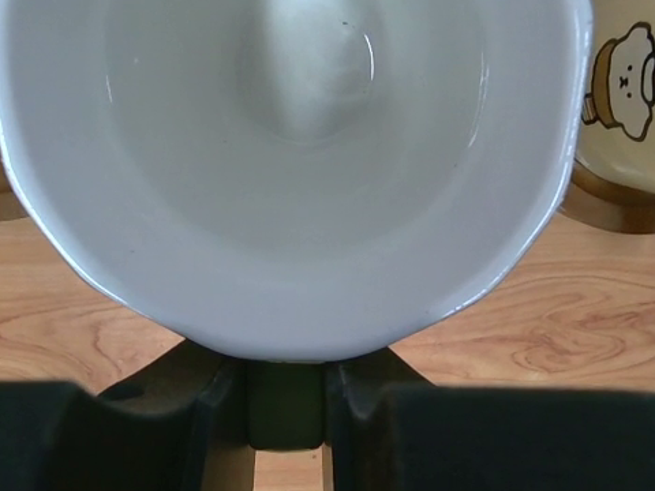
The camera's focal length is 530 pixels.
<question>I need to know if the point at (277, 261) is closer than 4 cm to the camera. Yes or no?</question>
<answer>No</answer>
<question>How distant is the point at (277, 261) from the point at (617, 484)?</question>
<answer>73 mm</answer>
